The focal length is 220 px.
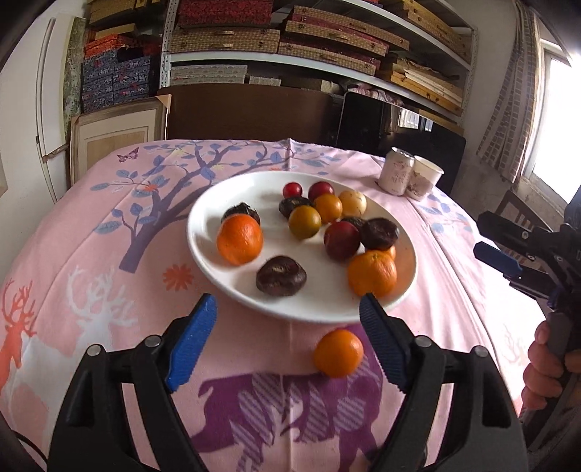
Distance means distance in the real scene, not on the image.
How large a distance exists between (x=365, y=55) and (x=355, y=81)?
18.8 centimetres

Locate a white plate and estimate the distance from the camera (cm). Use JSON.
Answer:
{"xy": [203, 232], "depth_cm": 21.7}

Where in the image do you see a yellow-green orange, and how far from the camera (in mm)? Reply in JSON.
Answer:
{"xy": [304, 221], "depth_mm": 235}

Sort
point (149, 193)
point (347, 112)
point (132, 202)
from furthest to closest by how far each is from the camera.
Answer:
point (347, 112) > point (149, 193) > point (132, 202)

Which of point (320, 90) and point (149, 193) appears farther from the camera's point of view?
point (320, 90)

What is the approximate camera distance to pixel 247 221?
0.20 meters

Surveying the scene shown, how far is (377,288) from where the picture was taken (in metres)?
0.18

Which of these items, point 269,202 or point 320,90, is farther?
point 320,90

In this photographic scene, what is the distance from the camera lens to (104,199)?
10.38 inches

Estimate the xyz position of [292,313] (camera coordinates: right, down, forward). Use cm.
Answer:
(0.3, 4.9, 14.4)

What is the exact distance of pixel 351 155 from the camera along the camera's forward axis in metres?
0.56

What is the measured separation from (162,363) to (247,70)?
50.42 inches

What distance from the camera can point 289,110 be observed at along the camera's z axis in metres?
0.99

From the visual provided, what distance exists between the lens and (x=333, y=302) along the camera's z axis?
7.58 inches

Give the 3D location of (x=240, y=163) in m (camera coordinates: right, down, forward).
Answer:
(-0.093, -0.148, 0.414)

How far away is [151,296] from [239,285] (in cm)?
8.4

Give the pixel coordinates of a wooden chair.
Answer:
(515, 210)

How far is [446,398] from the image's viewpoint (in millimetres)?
125

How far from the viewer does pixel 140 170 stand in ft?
1.15

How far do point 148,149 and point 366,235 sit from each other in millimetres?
505
